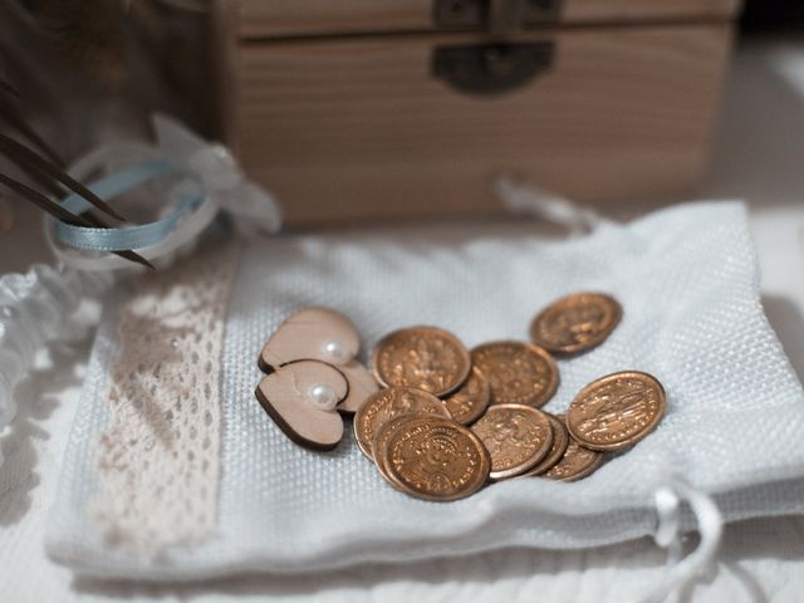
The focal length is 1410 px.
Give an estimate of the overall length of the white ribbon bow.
Approximately 4.1 cm.
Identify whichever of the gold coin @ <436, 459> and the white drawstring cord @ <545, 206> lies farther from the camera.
The white drawstring cord, by depth.
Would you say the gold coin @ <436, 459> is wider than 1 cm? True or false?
True
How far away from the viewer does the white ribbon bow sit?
33.8 cm.
